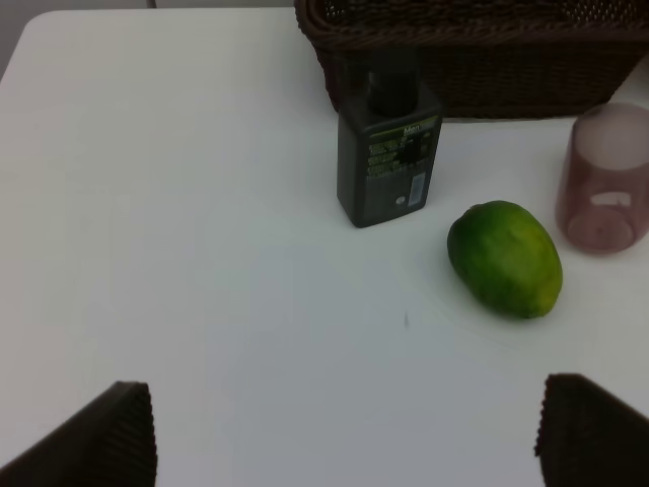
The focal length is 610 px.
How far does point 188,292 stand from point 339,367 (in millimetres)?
103

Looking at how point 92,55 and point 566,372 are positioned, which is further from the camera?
point 92,55

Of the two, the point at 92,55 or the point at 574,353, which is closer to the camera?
the point at 574,353

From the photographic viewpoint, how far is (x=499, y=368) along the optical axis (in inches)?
13.24

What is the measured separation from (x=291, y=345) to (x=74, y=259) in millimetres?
152

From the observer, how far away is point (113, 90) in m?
0.501

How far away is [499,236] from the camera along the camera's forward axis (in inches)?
13.12

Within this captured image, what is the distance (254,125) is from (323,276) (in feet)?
0.503

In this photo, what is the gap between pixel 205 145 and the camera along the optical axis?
458 millimetres

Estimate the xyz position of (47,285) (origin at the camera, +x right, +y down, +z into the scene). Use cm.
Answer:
(-16.7, 2.8, 37.7)

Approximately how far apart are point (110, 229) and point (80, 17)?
272 mm

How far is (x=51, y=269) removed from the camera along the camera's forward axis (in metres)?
0.385

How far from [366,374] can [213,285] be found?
0.109 metres

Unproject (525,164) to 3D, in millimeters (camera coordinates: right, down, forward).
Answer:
(144, -53, 439)

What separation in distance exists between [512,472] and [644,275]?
156 mm

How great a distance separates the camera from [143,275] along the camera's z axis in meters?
0.381

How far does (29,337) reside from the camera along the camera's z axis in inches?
13.93

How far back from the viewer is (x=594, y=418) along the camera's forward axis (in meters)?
0.088

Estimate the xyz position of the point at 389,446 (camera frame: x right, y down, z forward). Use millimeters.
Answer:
(34, 104, 309)

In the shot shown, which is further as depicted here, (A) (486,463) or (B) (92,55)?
(B) (92,55)

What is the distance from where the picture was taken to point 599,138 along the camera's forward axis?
0.355m
